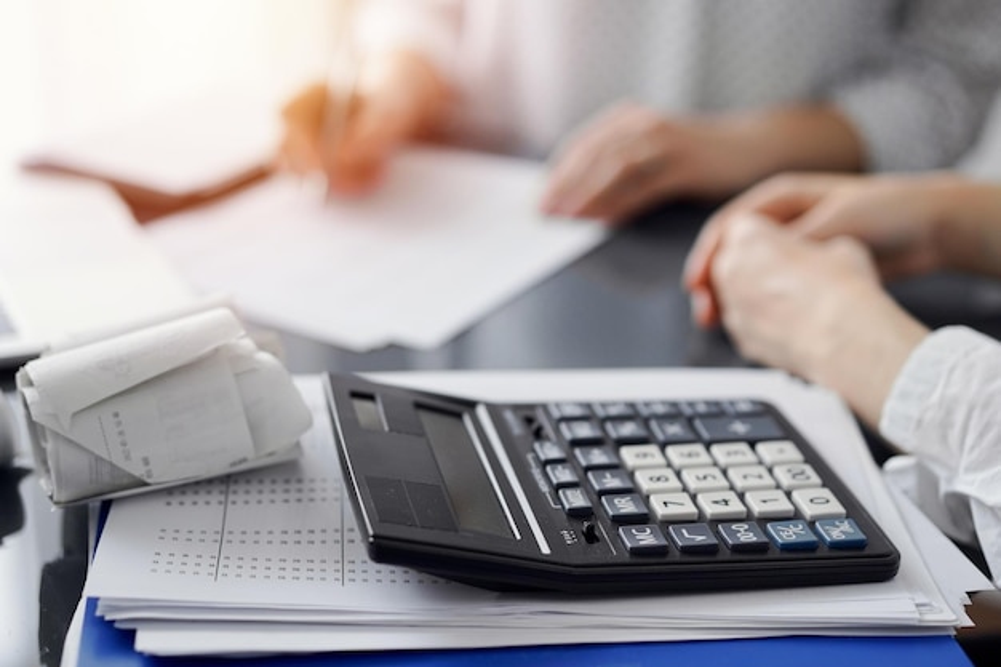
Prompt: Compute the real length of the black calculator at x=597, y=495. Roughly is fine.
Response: I'd put the black calculator at x=597, y=495 at 19 cm.

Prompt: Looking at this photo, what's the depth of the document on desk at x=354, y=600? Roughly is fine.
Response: 56 cm, roughly.

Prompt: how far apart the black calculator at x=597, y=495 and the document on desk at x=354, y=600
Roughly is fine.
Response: Close to 10 cm.

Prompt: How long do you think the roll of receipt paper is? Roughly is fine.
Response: Roughly 9 cm.

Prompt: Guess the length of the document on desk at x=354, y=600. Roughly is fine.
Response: That's around 28 cm.

